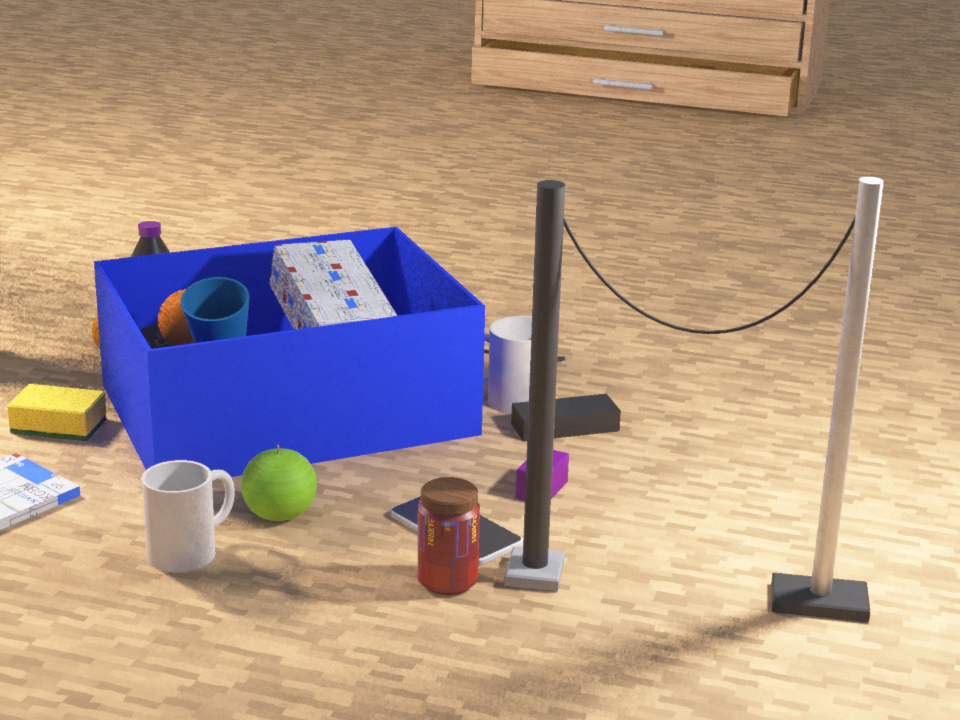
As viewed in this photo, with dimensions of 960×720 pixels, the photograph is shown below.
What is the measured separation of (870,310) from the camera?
242.1cm

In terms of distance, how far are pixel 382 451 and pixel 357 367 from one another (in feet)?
0.387

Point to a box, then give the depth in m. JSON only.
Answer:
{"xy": [325, 284], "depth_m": 1.995}

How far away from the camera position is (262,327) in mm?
2170

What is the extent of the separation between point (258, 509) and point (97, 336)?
0.512m

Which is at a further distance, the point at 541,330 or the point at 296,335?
the point at 296,335

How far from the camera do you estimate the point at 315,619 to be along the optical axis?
1630mm

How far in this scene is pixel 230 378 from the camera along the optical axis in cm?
185.1

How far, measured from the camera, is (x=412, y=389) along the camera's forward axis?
1950 mm

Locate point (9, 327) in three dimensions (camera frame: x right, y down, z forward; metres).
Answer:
(-0.650, -0.045, 2.287)

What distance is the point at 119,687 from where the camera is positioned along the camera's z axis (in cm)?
151.8

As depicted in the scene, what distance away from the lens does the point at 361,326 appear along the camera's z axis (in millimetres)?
1891

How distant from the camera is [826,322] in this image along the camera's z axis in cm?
237.4

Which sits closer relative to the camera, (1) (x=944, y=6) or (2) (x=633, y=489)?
(2) (x=633, y=489)

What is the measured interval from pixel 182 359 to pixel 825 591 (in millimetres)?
730

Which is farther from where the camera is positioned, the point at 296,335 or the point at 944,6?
the point at 944,6

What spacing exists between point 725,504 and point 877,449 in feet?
0.826

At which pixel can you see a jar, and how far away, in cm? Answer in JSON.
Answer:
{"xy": [448, 535], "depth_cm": 164.3}

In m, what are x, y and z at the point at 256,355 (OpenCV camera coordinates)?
(-0.250, -0.005, 1.852)
